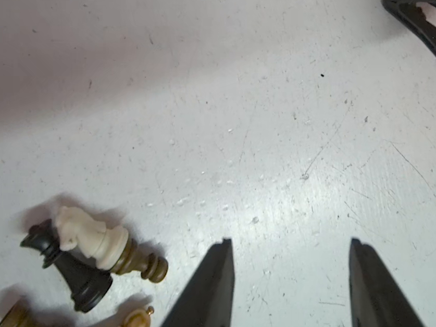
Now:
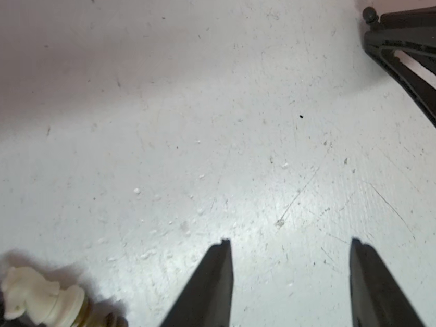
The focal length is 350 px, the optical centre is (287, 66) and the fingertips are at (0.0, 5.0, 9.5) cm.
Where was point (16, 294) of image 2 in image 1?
[69, 229]
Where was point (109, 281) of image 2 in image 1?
[149, 225]
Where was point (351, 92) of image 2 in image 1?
[370, 53]
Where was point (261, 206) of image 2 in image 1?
[286, 160]
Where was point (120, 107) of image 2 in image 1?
[153, 63]
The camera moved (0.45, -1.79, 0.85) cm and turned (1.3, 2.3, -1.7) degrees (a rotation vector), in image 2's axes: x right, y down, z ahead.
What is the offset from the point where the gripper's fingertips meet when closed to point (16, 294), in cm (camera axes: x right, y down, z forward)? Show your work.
Match in image 1: (69, 229)
Lens distortion: small
Without the rotation = (69, 229) rotated by (-1.3, -2.3, 1.7) degrees = (41, 236)
Shift in y = 236 − 294 = -58 px
Pixels from centre = 236 − 66 = 170 px
Depth = (focal length × move down − pixels from centre × move ahead) / shift = (350 × (-1.79) − 170 × 0.85) / (-58) = (-626.5 − 144.5) / (-58) = -771 / (-58) = 13.3 cm
Right of the camera ≈ -10.3 cm
Down from the camera ≈ 8.2 cm
From the fingertips = (right, down, depth) − fingertips = (-10.3, 8.2, 13.3) − (0.0, 5.0, 9.5) = (-10.3, 3.2, 3.8) cm
Between the fingers? no
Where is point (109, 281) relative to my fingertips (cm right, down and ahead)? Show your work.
Match in image 1: (149, 225)
Lens distortion: small
Without the rotation = (149, 225) rotated by (-1.3, -2.3, 1.7) degrees = (126, 233)
Shift in y = 233 − 281 = -48 px
Pixels from centre = 233 − 66 = 167 px
Depth = (focal length × move down − pixels from centre × move ahead) / shift = (350 × (-1.79) − 167 × 0.85) / (-48) = (-626.5 − 141.95) / (-48) = -768.45 / (-48) = 16.0 cm
Right of the camera ≈ -8.2 cm
Down from the camera ≈ 9.2 cm
From the fingertips = (right, down, depth) − fingertips = (-8.2, 9.2, 16.0) − (0.0, 5.0, 9.5) = (-8.2, 4.2, 6.5) cm
Between the fingers? no
